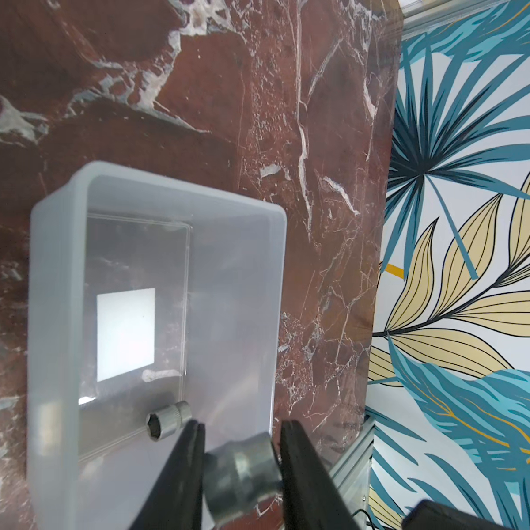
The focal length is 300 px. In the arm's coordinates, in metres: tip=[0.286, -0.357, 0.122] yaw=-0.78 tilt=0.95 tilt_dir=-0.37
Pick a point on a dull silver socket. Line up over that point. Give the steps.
Dull silver socket: pixel (242, 472)
Going straight down, the gripper lands at: (91, 348)
Gap right in the image: about -0.011 m, after correcting for the viewing angle (in raw pixels, the point is right of the landing spot)
Gap up in the image: about 0.000 m
Image right, in the arm's axes = (cos(yaw), sin(yaw)) = (cos(-0.78), sin(-0.78)) = (0.711, -0.703)
Image up, in the arm's axes = (-sin(yaw), cos(yaw)) = (0.703, 0.711)
Move = gap right * image right + gap up * image up = -0.011 * (0.711, -0.703) + 0.000 * (0.703, 0.711) = (-0.008, 0.008) m
Goal = tip + move = (0.286, -0.357) + (-0.008, 0.008) = (0.278, -0.349) m
Length of the move = sqrt((-0.008)^2 + 0.008^2) = 0.011 m
Lined up before the move (within 0.02 m)? 0.011 < 0.02, so yes
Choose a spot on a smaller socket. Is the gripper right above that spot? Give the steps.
Smaller socket: pixel (170, 419)
Going straight down, the gripper lands at: (91, 348)
Gap right in the image: about 0.037 m
Gap up in the image: about -0.050 m
Image right, in the arm's axes = (cos(yaw), sin(yaw)) = (cos(-0.78), sin(-0.78)) = (0.711, -0.703)
Image up, in the arm's axes = (-sin(yaw), cos(yaw)) = (0.703, 0.711)
Move = gap right * image right + gap up * image up = 0.037 * (0.711, -0.703) + (-0.050) * (0.703, 0.711) = (-0.009, -0.062) m
Goal = tip + move = (0.286, -0.357) + (-0.009, -0.062) = (0.277, -0.419) m
Length of the move = sqrt((-0.009)^2 + (-0.062)^2) = 0.063 m
Lined up (within 0.02 m)? 0.063 >= 0.02, so no
